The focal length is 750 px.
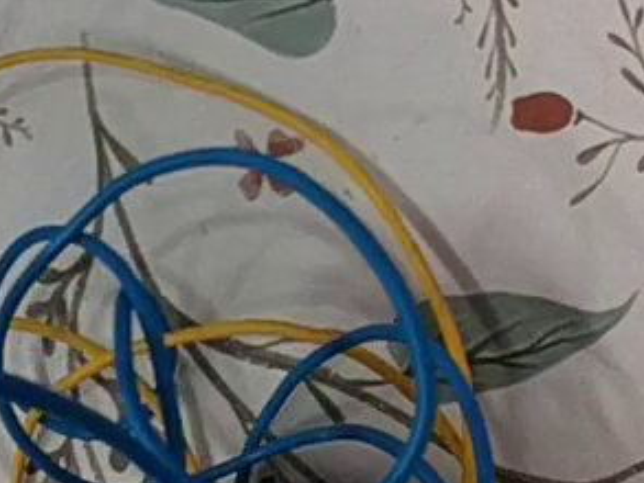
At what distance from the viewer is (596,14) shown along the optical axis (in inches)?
3.73

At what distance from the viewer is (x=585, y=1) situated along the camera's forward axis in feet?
0.312

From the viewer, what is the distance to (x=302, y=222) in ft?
0.334

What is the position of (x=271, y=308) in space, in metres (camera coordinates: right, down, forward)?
(-0.007, 0.009, 0.102)

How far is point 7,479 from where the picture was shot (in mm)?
109

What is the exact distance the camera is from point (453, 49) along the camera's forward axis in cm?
9.8

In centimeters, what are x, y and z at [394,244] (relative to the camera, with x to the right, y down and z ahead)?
(1.0, 0.0, 10.0)

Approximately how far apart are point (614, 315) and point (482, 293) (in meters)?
0.018

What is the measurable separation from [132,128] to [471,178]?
1.92 inches

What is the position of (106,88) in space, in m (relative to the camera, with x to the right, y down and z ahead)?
(-0.032, -0.022, 0.106)

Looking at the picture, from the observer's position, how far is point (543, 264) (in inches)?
3.80

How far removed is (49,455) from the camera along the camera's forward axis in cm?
10.8

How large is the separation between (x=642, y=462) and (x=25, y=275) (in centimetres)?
8.9

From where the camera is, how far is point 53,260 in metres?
0.108

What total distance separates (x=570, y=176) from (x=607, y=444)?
0.119 ft

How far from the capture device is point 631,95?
9.4cm

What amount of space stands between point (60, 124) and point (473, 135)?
0.061 meters

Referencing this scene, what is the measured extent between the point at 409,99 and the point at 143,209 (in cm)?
4.1
